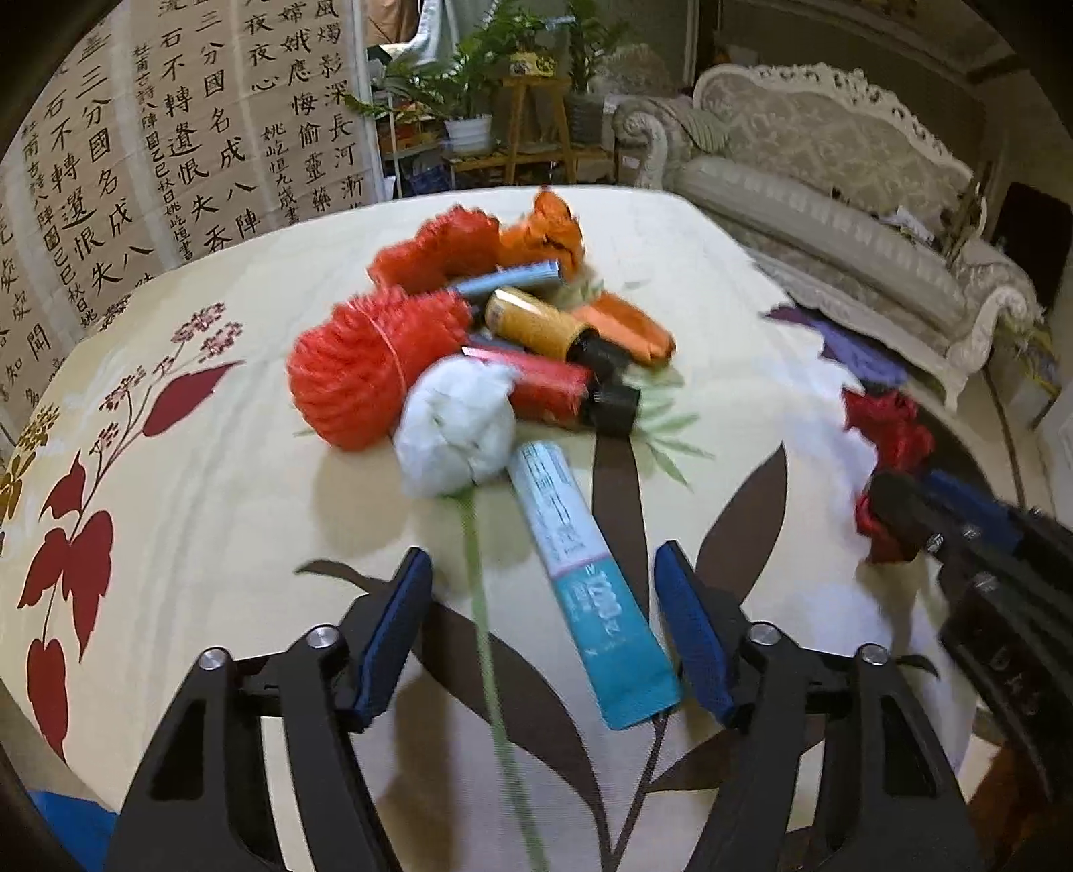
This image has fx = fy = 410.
If a loop walks image rows from top to bottom, which of the blue-grey tube at column 510, row 279 or the white crumpled wad does it hit last?
Answer:
the white crumpled wad
A time-of-flight sensor at the camera times light round trips. Which gives the longer round trip: the white crumpled wad or the blue-grey tube at column 510, row 279?
Answer:
the blue-grey tube
Suppose a depth sensor read the orange wrapper as exactly as far away as the blue-and-white tube at column 591, row 591, and the reading for the blue-and-white tube at column 591, row 591 was accurate. Was the reading for the orange wrapper too low or too high?
Answer:
too low
